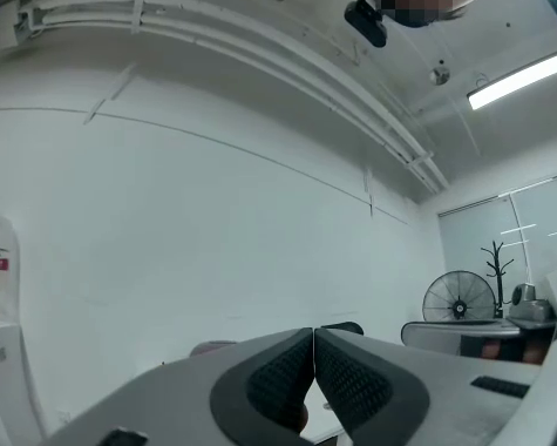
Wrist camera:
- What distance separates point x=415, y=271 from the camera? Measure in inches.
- I'd estimate 69.6 in.
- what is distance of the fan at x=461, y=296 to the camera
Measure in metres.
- About 1.022 m.
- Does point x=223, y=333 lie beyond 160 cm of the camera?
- No.
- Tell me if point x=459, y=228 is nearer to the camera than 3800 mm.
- Yes.
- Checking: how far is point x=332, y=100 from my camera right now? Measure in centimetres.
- 131.5 cm or so.
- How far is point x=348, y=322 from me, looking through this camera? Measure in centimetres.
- It's 108.3 cm away.
